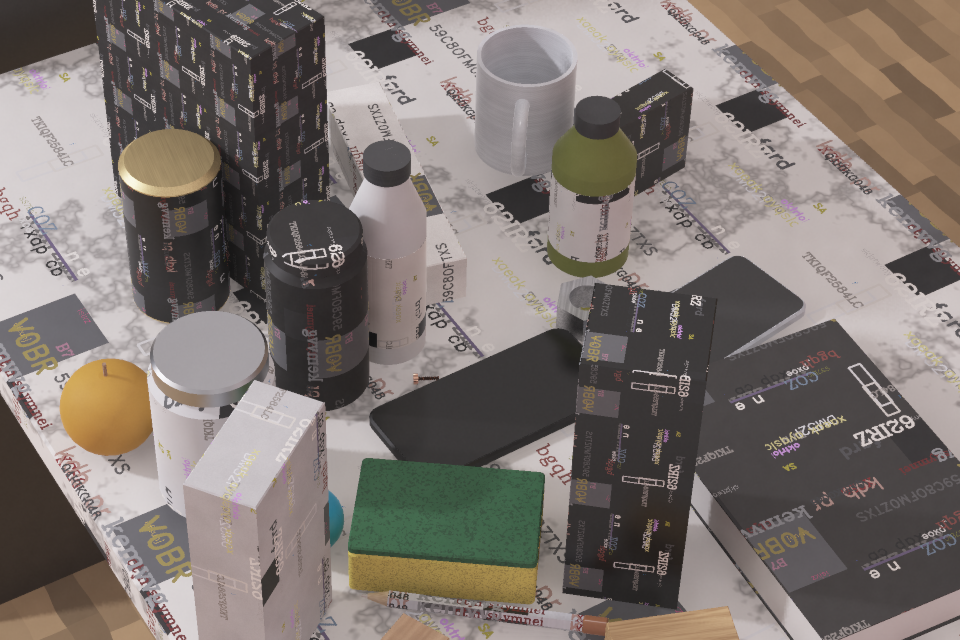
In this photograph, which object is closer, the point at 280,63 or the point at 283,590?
the point at 283,590

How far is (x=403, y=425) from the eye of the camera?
1.470 metres

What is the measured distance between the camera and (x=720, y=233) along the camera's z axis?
1620mm

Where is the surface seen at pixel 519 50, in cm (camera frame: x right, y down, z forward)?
(2.9, -19.5, 166.5)

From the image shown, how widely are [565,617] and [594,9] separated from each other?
61.3 centimetres

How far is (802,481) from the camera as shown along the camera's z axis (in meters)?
1.410

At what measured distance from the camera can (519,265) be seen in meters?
1.592

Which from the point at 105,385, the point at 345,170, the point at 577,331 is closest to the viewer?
the point at 105,385

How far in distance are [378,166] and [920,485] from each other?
38.7 cm

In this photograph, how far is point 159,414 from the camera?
1.362 meters

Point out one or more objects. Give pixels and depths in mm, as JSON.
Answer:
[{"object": "mug", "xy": [523, 110], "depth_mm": 1599}, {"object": "box", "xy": [262, 521], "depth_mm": 1215}]

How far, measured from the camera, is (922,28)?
2.852 meters

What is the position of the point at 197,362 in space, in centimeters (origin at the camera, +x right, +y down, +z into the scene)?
(-16.6, 2.5, 135.0)

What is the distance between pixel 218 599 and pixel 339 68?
1.931 feet

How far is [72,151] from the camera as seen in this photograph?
166.8 cm

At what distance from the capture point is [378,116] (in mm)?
1646

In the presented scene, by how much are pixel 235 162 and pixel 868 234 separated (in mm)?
455

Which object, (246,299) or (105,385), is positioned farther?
(246,299)
